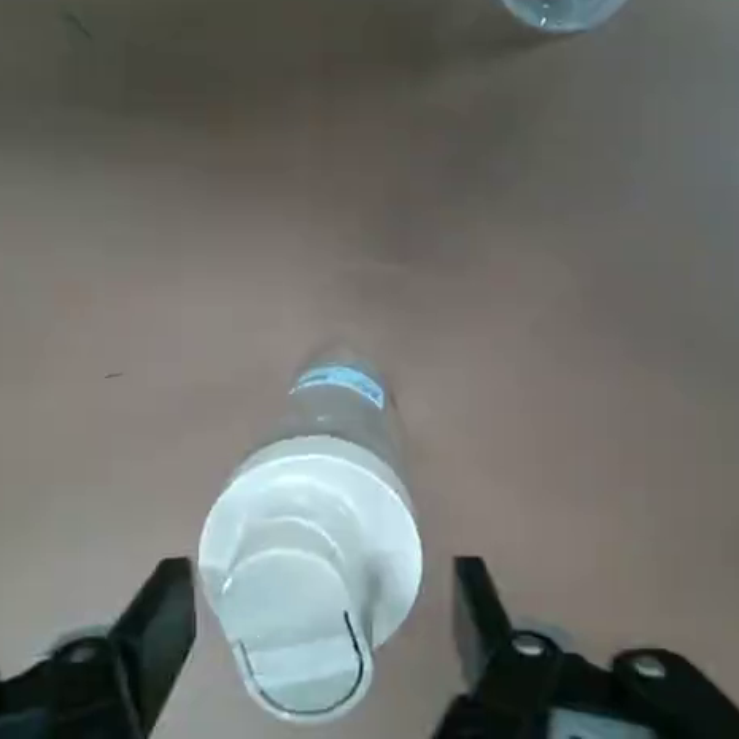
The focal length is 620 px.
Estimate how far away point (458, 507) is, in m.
0.392
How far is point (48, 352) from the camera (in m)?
0.379
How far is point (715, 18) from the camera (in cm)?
35.2
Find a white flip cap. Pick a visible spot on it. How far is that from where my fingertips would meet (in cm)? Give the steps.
Where the fingertips would meet: pixel (327, 575), depth ≈ 15.6 cm
White flip cap: pixel (309, 577), depth ≈ 12.7 cm
Ahead = object depth − fingertip depth = 12.7 − 15.6 = -2.9 cm
Right of the fingertips ≈ -0.2 cm
Down from the fingertips ≈ -0.9 cm
Distance = √(ahead² + right² + down²) = √((-2.9)² + (-0.2)² + (-0.9)²) = 3.0 cm
